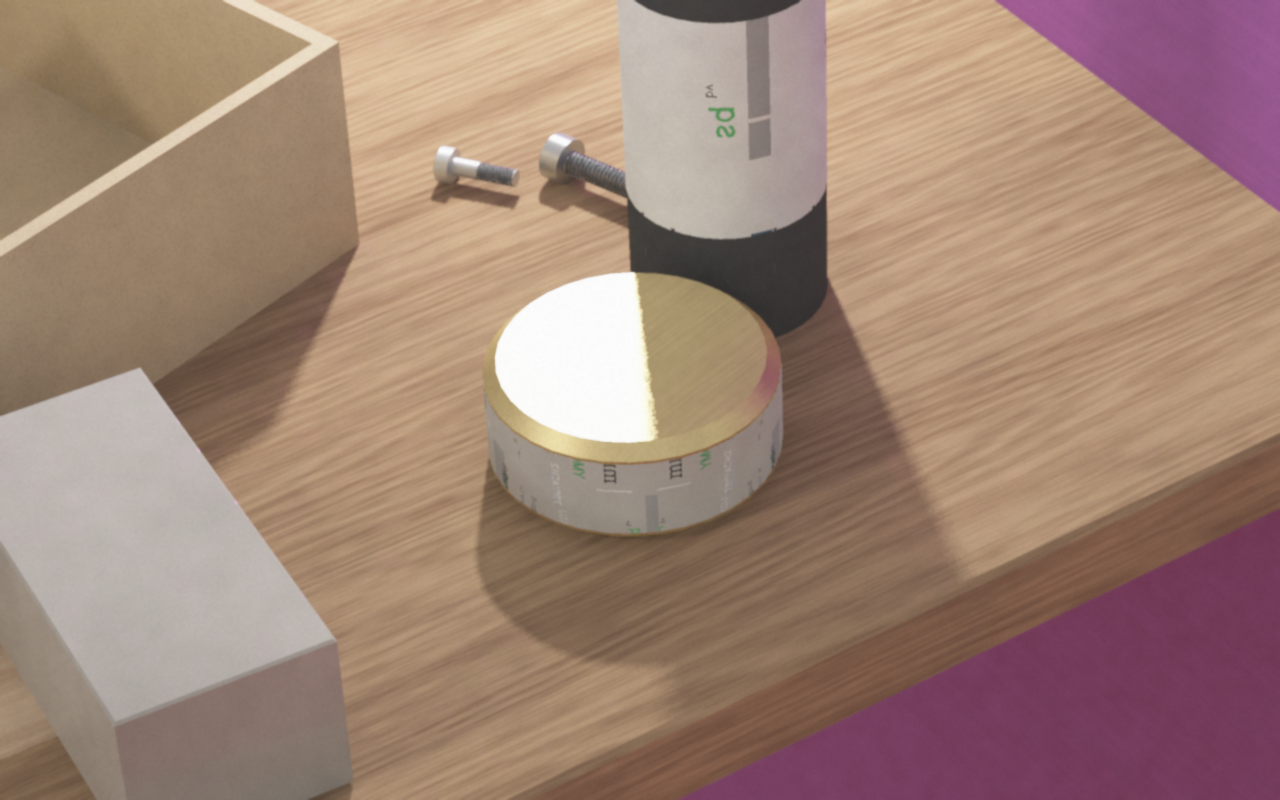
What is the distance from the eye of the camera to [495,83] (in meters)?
1.255

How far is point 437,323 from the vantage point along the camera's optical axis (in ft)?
3.793

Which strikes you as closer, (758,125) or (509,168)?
(758,125)

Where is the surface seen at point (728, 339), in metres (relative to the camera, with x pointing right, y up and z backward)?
(0.025, 0.017, -1.088)

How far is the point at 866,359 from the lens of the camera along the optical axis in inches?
44.68

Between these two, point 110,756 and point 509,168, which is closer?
point 110,756

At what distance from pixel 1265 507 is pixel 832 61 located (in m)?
0.235

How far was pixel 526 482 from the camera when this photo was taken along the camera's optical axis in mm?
1075

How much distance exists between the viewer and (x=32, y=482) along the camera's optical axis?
102.5 centimetres

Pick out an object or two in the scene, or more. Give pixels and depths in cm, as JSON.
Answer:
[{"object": "can", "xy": [633, 404], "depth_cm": 106.7}]

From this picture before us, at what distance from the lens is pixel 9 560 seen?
39.42 inches

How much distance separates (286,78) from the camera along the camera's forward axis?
112.9 centimetres

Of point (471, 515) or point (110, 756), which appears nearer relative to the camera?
point (110, 756)

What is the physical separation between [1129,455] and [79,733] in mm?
312

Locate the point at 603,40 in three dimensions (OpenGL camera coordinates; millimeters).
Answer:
(-12, 120, -1272)

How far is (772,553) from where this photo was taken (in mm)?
1069

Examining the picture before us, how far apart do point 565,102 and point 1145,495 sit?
0.264m

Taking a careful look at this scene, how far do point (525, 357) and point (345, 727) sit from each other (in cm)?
14.2
